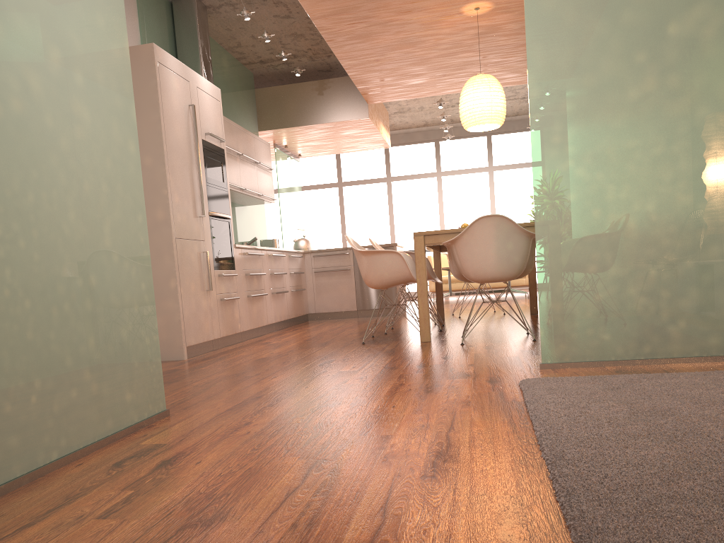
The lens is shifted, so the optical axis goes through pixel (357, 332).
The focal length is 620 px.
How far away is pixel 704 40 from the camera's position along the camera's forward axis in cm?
280

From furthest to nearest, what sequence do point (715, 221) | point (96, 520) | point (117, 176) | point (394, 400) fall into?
point (715, 221), point (394, 400), point (117, 176), point (96, 520)

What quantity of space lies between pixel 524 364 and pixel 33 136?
243cm

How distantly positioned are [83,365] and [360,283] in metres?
5.91

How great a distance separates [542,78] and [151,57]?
9.45 ft

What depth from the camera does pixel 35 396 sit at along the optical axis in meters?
1.86

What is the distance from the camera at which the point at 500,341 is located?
435 centimetres

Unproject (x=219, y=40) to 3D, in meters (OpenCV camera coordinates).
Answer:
(-1.62, -3.43, 7.34)

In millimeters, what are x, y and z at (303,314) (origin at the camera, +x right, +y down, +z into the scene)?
(-673, -223, 7808)

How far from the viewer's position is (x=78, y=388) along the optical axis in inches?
81.0

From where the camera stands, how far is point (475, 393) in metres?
2.60

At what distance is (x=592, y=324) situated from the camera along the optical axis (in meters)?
3.01

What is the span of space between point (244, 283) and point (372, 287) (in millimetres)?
1565

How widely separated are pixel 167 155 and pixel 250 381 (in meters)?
2.11

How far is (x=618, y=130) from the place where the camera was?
290cm

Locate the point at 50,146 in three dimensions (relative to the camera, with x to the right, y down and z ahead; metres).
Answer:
(-0.98, -0.59, 1.99)

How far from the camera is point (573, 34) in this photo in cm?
290

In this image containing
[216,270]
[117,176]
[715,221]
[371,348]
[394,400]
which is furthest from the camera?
[216,270]

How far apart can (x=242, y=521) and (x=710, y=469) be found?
1.08m

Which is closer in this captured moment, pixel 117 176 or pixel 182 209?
pixel 117 176

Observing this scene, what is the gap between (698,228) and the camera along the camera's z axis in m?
2.88

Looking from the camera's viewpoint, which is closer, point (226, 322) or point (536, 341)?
point (536, 341)

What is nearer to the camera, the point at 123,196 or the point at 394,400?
the point at 123,196
